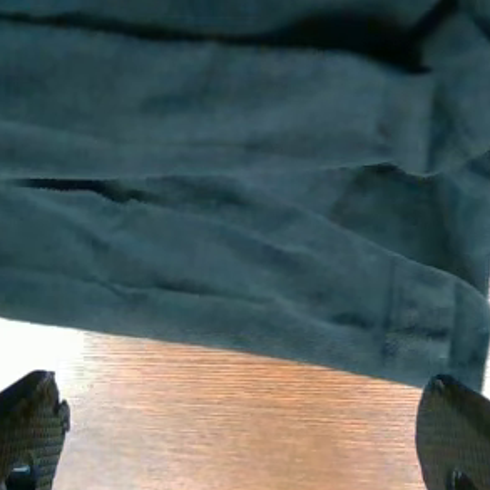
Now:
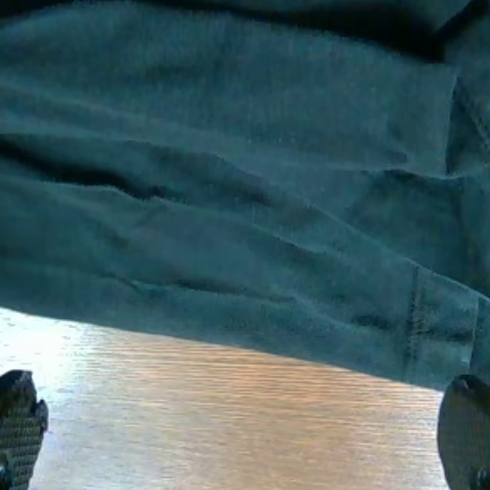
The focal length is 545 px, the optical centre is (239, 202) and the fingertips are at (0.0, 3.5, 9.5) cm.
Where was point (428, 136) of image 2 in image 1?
[409, 138]
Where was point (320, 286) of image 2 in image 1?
[298, 286]
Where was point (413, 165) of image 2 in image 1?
[396, 159]
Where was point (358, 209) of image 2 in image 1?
[340, 206]
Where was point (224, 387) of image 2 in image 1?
[208, 388]
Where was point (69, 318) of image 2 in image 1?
[52, 323]
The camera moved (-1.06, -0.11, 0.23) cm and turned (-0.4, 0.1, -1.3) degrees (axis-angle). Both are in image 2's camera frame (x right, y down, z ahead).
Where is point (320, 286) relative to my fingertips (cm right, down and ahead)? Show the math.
In image 1: (298, 286)
Lens distortion: small
Without the rotation = (298, 286) rotated by (0.4, -0.1, 1.3) degrees = (295, 283)
Disparity in x = 295 - 320 = -25 px
Pixels from centre = 295 - 239 = 56 px
Depth = (focal length * move right - pixels from centre * move ahead) / disparity = (545 * (-1.06) - 56 * 0.23) / (-25) = (-577.7 - 12.88) / (-25) = -590.58 / (-25) = 23.6 cm
Right of the camera = (x - centre x) * depth / focal length = (320 - 239) * 23.6 / 545 = 3.5 cm
Down from the camera = (y - centre y) * depth / focal length = (286 - 202) * 23.6 / 545 = 3.6 cm
Offset = (right, down, depth) - fingertips = (3.5, 3.6, 23.6) - (0.0, 3.5, 9.5) = (3.5, 0.1, 14.1) cm
Between the fingers? no
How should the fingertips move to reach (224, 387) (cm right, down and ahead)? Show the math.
In image 1: (208, 388)
Lens distortion: small
Without the rotation = (208, 388) rotated by (0.4, -0.1, 1.3) degrees = (203, 383)
Disparity in x = 203 - 224 = -21 px
Pixels from centre = 203 - 239 = -36 px
Depth = (focal length * move right - pixels from centre * move ahead) / disparity = (545 * (-1.06) - (-36) * 0.23) / (-21) = (-577.7 - (-8.28)) / (-21) = -569.42 / (-21) = 27.1 cm
Right of the camera = (x - centre x) * depth / focal length = (224 - 239) * 27.1 / 545 = -0.7 cm
Down from the camera = (y - centre y) * depth / focal length = (387 - 202) * 27.1 / 545 = 9.2 cm
Offset = (right, down, depth) - fingertips = (-0.7, 9.2, 27.1) - (0.0, 3.5, 9.5) = (-0.7, 5.7, 17.6) cm
Between the fingers? no
